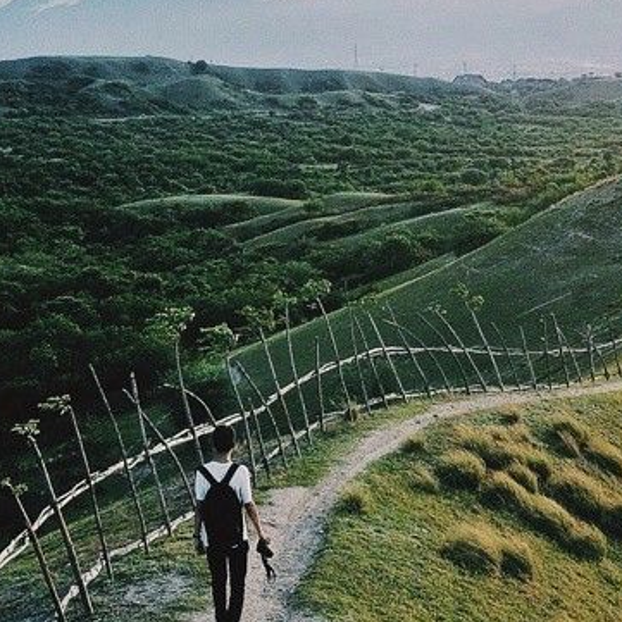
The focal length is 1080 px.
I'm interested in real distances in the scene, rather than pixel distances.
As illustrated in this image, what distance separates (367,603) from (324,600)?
0.71 meters

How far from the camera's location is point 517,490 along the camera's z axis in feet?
74.1

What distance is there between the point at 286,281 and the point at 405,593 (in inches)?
1725

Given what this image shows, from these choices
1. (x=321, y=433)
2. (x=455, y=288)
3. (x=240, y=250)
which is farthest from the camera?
(x=240, y=250)

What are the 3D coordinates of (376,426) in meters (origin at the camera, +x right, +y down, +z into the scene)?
(1.61, 2.83, 26.75)

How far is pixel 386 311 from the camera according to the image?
164 ft

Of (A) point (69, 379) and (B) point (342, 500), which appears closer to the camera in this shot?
(B) point (342, 500)

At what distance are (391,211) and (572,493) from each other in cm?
5600

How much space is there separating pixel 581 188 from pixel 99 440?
44.1 metres

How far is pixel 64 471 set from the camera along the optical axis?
116 feet

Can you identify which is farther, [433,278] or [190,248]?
[190,248]

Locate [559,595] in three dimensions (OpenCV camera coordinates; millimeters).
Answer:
(4301, 4909, 19003)

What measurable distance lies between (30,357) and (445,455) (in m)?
26.4

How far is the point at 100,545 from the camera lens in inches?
724

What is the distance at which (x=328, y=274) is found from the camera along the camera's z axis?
2509 inches

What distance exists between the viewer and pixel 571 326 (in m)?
45.1

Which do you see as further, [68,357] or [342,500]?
[68,357]

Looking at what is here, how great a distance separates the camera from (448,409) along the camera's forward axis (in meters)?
28.2

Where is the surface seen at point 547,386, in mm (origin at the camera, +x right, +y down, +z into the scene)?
(7298, 2328, 33457)

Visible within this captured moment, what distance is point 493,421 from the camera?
86.2ft

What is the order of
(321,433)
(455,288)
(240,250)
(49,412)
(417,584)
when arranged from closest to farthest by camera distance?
(417,584), (321,433), (49,412), (455,288), (240,250)

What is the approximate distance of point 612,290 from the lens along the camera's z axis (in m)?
47.9

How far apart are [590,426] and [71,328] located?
2759cm
